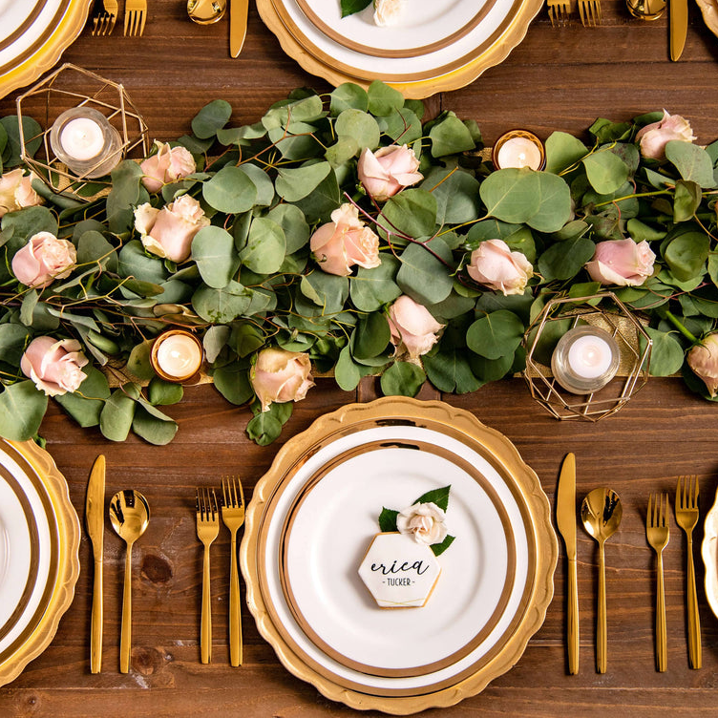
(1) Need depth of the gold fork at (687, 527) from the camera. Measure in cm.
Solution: 107.2
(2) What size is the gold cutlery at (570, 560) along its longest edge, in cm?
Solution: 23.4
